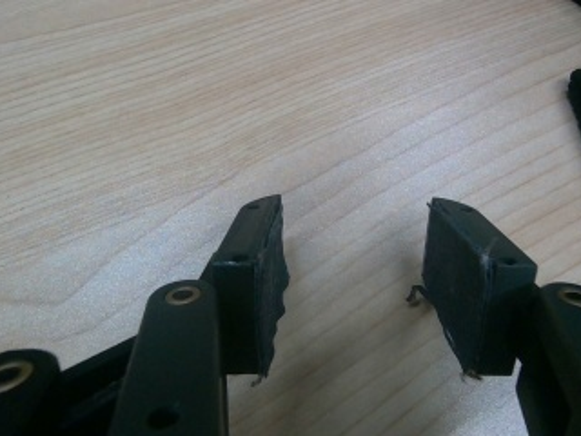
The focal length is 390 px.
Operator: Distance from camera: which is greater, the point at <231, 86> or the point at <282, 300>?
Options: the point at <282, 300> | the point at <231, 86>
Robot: the point at <231, 86>
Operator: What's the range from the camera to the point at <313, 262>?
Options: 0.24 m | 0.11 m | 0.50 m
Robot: 0.11 m
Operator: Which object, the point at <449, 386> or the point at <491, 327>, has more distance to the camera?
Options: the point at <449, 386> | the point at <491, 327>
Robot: the point at <449, 386>
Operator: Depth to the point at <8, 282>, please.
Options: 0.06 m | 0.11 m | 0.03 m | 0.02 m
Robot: 0.11 m
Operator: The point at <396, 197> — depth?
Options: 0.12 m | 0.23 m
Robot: 0.12 m
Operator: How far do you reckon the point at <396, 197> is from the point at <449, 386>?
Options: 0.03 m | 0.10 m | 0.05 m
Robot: 0.05 m
